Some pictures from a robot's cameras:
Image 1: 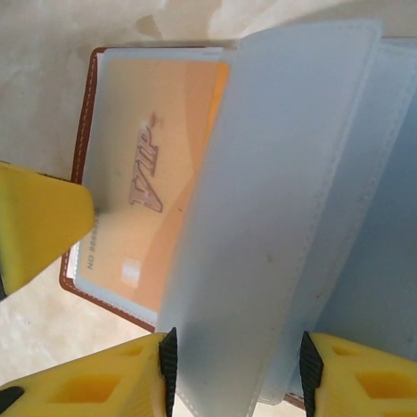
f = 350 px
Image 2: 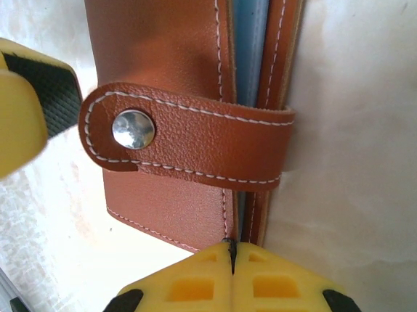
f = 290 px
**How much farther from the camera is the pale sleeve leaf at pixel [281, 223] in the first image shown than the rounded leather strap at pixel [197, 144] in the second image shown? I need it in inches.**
0.9 inches

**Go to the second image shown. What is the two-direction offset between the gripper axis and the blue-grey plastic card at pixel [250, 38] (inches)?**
right by 0.2 inches, up by 2.6 inches

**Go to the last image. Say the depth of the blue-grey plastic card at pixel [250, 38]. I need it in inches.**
3.0 inches

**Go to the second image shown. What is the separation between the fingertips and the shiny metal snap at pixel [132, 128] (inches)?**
2.1 inches

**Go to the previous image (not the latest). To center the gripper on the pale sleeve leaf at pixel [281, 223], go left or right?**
right

